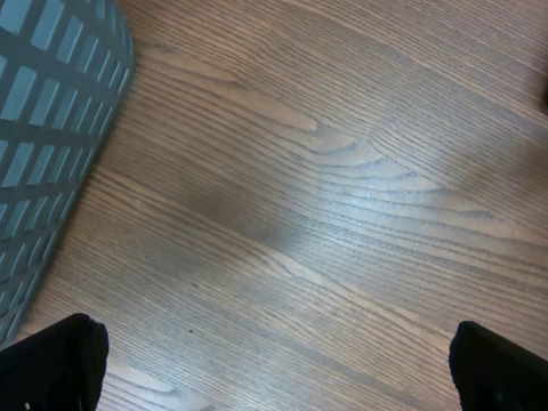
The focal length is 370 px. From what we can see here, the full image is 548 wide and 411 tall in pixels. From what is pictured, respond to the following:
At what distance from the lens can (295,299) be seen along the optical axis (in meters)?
0.349

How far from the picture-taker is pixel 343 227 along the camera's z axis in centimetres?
34.5

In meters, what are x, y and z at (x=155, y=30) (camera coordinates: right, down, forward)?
(-0.106, -0.157, 0.330)

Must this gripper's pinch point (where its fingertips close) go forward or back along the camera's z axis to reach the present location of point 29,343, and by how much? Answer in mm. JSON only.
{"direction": "back", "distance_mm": 21}

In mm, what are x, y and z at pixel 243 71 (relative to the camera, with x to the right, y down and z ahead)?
(-27, -121, 334)

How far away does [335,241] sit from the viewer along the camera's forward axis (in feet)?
1.133

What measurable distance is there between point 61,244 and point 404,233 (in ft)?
1.049

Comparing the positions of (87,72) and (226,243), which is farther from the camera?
(226,243)

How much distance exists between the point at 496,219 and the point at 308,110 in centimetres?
20.4

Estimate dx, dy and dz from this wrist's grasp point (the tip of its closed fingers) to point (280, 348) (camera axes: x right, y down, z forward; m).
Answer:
(0.007, 0.102, 0.257)

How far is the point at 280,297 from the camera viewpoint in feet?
1.143

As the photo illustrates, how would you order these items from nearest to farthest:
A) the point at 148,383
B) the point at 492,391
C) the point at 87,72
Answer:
the point at 492,391, the point at 87,72, the point at 148,383

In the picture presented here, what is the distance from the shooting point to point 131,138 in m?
0.336

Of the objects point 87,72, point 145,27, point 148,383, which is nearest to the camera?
point 87,72

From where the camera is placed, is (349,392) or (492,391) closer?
(492,391)

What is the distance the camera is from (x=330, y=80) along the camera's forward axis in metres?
0.336

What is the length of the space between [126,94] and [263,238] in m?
0.176

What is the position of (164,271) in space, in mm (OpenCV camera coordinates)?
(-101, 61, 345)

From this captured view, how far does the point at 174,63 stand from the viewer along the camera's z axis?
33.2 centimetres

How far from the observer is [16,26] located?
0.154 metres

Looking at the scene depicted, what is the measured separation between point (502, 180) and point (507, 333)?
148 mm

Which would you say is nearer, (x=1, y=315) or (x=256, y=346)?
(x=1, y=315)

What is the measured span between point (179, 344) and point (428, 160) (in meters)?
0.290

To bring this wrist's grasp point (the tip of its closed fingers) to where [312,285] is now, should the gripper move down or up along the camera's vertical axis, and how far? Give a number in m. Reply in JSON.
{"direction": "down", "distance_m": 0.041}

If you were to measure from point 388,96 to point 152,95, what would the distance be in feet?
0.703

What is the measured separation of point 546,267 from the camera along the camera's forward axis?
1.148 ft

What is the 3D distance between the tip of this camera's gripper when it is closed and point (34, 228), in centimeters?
24.0
